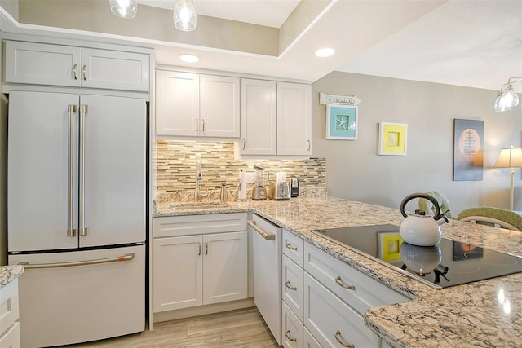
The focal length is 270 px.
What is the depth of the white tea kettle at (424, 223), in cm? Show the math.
Edges: (423, 193), (423, 246)
Physical span ≈ 22.8 cm
Apparent span = 246 - 193 = 53 px
Depth = focal length · physical span / apparent span = 270 · 22.8 / 53 = 116.2 cm
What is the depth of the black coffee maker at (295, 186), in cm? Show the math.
Edges: (294, 175), (295, 197)
Physical span ≈ 24.1 cm
Apparent span = √((295 - 294)² + (197 - 175)²) = 22 px
Depth = focal length · physical span / apparent span = 270 · 24.1 / 22 = 295.8 cm
